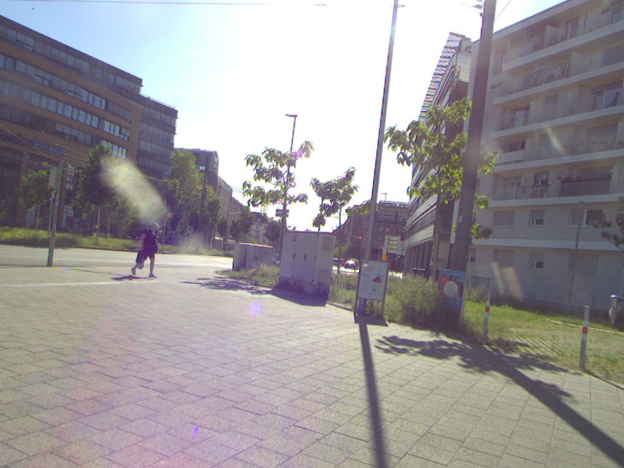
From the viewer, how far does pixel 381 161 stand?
13.4m

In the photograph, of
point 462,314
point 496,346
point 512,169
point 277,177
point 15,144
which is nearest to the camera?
point 496,346

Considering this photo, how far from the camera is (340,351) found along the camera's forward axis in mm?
7825

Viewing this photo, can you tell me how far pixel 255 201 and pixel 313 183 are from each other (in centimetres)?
913

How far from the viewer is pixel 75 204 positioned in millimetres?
74200

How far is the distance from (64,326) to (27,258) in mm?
15423

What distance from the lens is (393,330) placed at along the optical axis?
11.1m

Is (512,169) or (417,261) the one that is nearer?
(512,169)

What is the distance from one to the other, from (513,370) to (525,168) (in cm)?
3908

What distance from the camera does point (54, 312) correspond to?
8.29 m

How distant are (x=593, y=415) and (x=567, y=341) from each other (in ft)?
25.5

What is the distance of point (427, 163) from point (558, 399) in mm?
10079

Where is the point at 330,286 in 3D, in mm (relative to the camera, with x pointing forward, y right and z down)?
(16819, 520, 1538)

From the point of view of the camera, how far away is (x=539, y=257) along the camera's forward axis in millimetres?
43310

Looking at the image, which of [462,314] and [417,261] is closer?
[462,314]

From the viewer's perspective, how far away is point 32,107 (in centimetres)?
7417

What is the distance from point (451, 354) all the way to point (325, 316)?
11.9 ft

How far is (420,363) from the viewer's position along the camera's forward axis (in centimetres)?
780

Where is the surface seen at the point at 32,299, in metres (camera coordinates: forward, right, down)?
(9.32, -4.96, 1.11)

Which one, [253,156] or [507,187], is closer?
[253,156]

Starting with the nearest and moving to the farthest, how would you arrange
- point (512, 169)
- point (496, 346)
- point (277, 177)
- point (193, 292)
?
point (496, 346) → point (193, 292) → point (277, 177) → point (512, 169)

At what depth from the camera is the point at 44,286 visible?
37.4 ft

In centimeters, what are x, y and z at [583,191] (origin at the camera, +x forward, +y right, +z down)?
(3925, 1805, -270)
